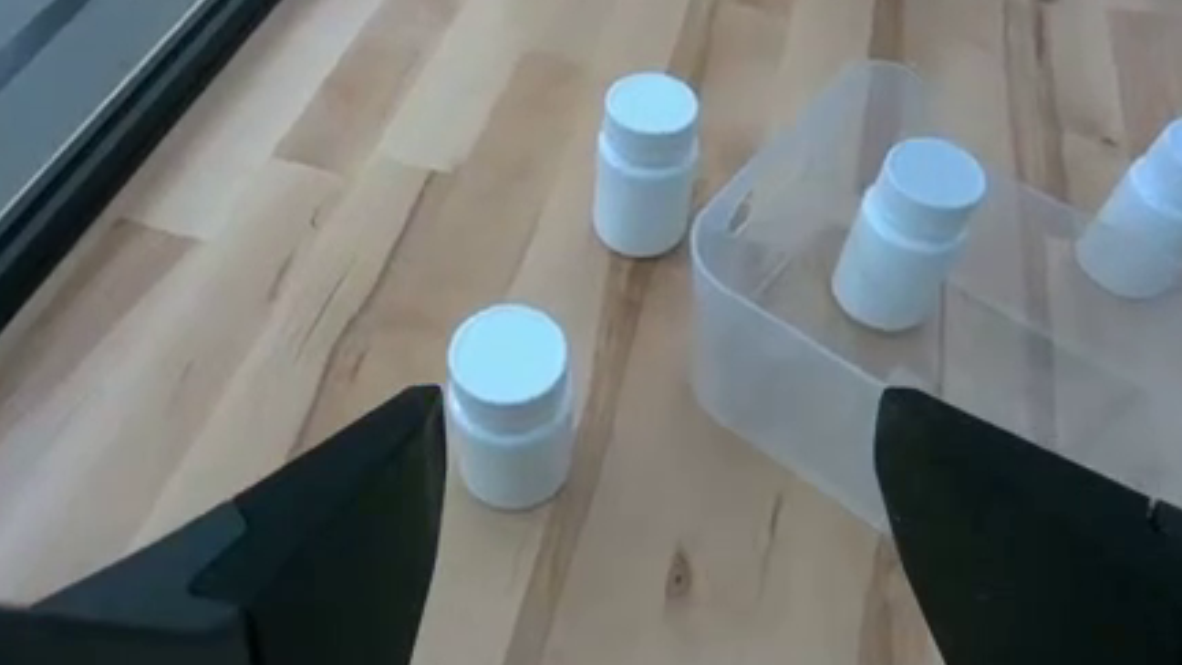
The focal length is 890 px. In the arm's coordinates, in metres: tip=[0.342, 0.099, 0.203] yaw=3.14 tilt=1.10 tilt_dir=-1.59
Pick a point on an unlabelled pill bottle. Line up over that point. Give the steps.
Unlabelled pill bottle: at (507, 395)
Where the gripper would land: below the picture
Gap right in the picture: about -0.030 m
Gap up in the picture: about 0.095 m
Picture right, in the arm's axes = (cos(yaw), sin(yaw)) = (cos(3.14), sin(3.14)) = (-1.000, 0.002)
Picture up, in the arm's axes = (-sin(yaw), cos(yaw)) = (-0.002, -1.000)
Move = gap right * picture right + gap up * picture up = -0.030 * (-1.000, 0.002) + 0.095 * (-0.002, -1.000) = (0.030, -0.095) m
Goal = tip + move = (0.342, 0.099) + (0.030, -0.095) = (0.372, 0.004) m
Distance to move = sqrt(0.030^2 + (-0.095)^2) = 0.100 m
Lined up already (within 0.02 m)? 0.100 >= 0.02, so no
